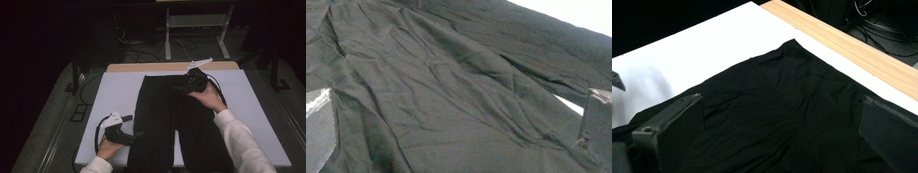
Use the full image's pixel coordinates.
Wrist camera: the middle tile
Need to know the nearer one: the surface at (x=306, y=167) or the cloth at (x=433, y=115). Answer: Pretty sure it's the surface at (x=306, y=167).
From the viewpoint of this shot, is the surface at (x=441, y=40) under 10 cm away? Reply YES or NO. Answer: NO
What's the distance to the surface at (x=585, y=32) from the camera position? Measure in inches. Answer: Close to 14 in.
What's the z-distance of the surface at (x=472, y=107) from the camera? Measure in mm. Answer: 207 mm.
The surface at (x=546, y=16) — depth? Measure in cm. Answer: I'd say 38 cm.
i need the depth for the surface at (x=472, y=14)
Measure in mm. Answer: The camera is 336 mm from the surface at (x=472, y=14).
